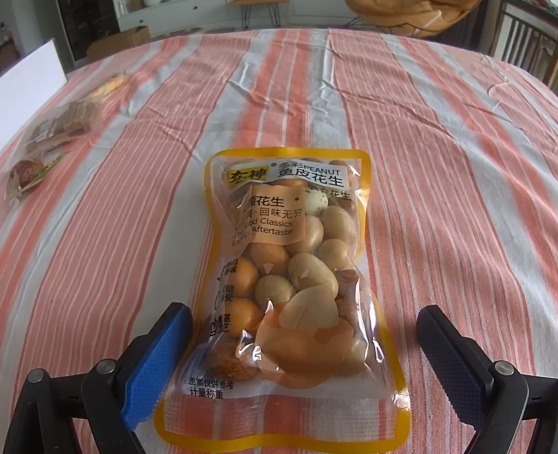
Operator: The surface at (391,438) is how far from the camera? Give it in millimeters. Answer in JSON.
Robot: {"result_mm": 80}
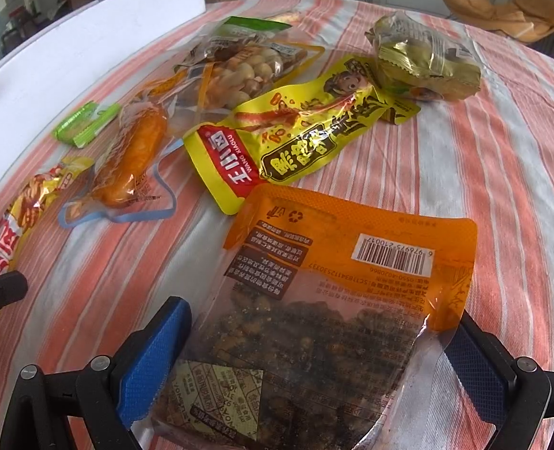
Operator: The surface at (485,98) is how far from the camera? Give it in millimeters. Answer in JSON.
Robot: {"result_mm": 199}
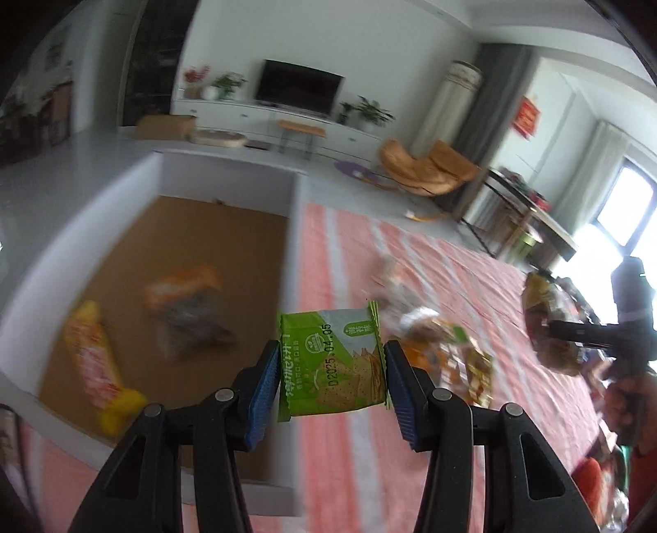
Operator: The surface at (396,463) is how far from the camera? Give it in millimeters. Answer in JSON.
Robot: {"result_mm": 226}
